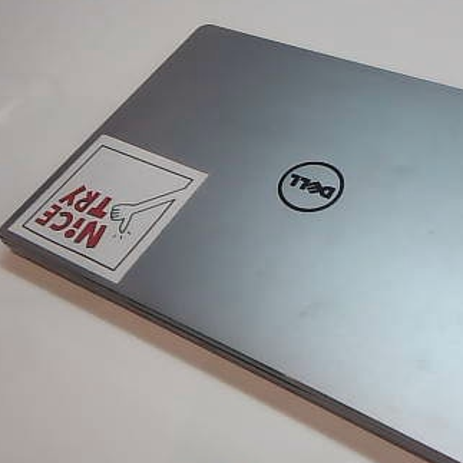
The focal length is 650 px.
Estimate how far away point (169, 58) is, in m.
0.489
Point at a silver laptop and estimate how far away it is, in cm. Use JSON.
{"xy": [379, 237], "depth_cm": 36.5}
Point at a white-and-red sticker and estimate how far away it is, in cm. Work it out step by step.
Position in the image: (98, 217)
Edges: (63, 256), (151, 152)
Apparent span = √((151 − 63)² + (256 − 152)²) = 136 px
True span ≈ 8.9 cm
Depth = focal length × true span / apparent span = 650 × 8.9 / 136 = 42.5 cm
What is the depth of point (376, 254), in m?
0.358
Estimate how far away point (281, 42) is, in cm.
51.6
